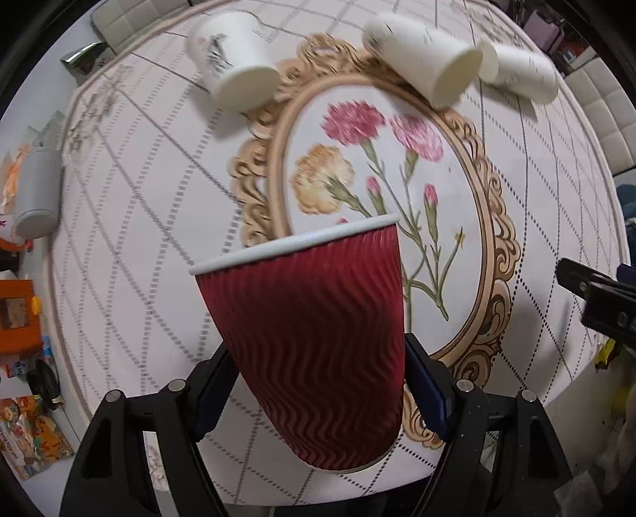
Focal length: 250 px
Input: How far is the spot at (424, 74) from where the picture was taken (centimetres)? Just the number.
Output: 12.2
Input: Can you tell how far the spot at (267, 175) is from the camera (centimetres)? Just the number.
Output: 16.4
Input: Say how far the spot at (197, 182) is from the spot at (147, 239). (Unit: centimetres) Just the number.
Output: 6.5
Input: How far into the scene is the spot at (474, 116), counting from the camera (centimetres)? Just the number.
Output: 16.0
